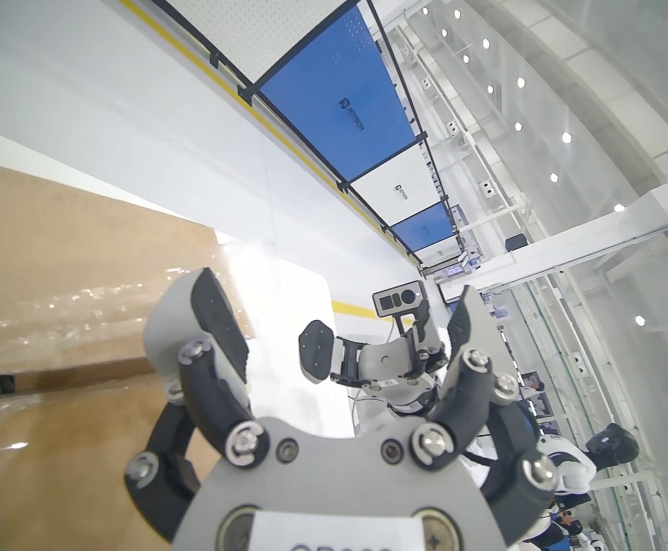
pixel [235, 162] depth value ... 5.3 feet
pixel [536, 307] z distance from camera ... 21.5 feet
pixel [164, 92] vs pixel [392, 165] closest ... pixel [164, 92]
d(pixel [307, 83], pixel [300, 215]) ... 3.5 feet
